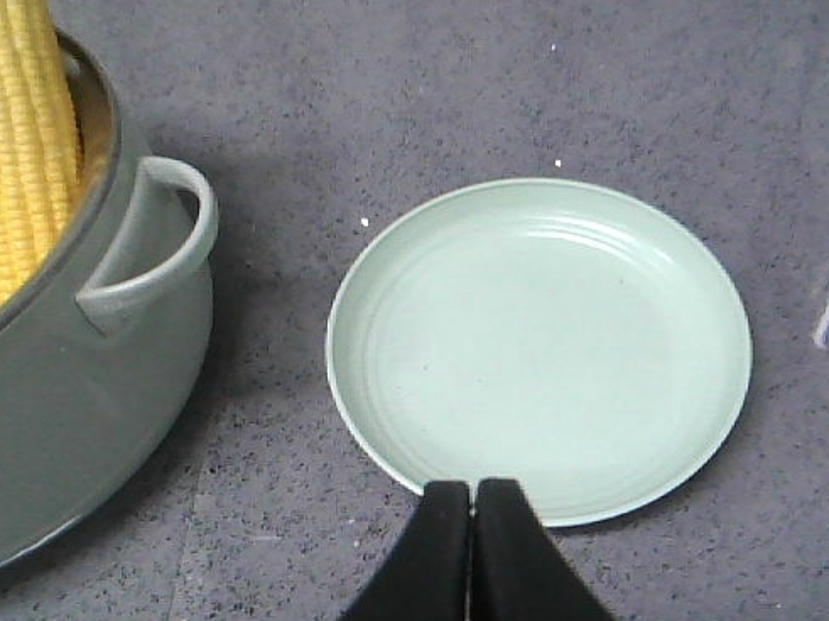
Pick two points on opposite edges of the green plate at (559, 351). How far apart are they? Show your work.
Real size ≈ 19.4 cm
Edge pixels: (339, 294), (742, 400)
Apparent size = √((742 − 339)² + (400 − 294)²) = 417 px
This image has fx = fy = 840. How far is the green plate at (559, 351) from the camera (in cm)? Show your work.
Distance from the camera = focal length × real size / apparent size = 840 × 19.4 / 417 = 39.1 cm
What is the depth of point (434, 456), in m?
0.375
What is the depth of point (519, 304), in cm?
42.6
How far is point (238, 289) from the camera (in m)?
0.451
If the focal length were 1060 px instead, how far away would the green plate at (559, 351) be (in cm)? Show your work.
Distance from the camera = focal length × real size / apparent size = 1060 × 19.4 / 417 = 49.3 cm
